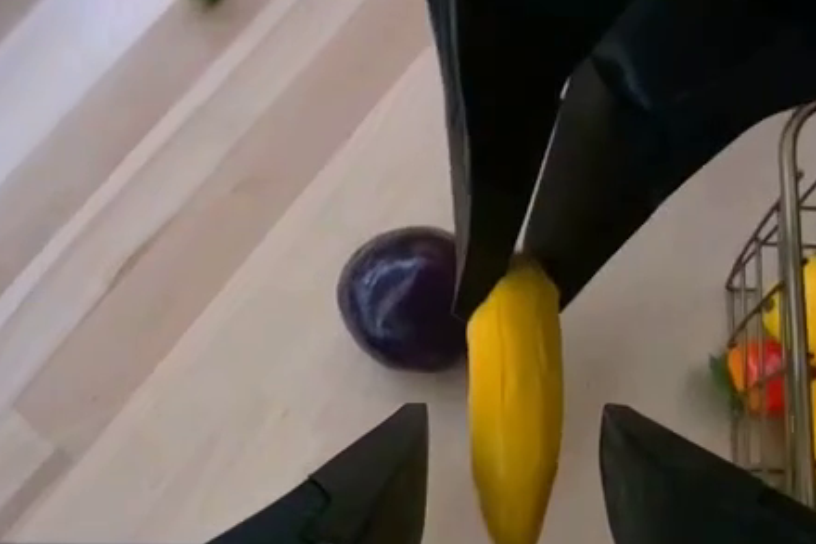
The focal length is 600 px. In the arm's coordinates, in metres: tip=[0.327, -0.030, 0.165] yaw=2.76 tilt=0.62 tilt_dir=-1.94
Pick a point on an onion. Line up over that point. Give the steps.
Onion: at (405, 296)
Where the gripper would land: (496, 432)
Gap right in the picture ≈ -0.027 m
Gap up in the picture ≈ 0.068 m
Picture right, in the arm's axes = (cos(yaw), sin(yaw)) = (cos(2.76), sin(2.76)) = (-0.928, 0.372)
Picture up, in the arm's axes = (-sin(yaw), cos(yaw)) = (-0.372, -0.928)
Move = gap right × picture right + gap up × picture up = -0.027 × (-0.928, 0.372) + 0.068 × (-0.372, -0.928) = (0.000, -0.073) m
New position = tip + move = (0.327, -0.030) + (0.000, -0.073) = (0.327, -0.103) m
Distance to move = √(0.000² + (-0.073)²) = 0.073 m
Lined up before the move (within 0.02 m)? 0.073 ≥ 0.02, so no
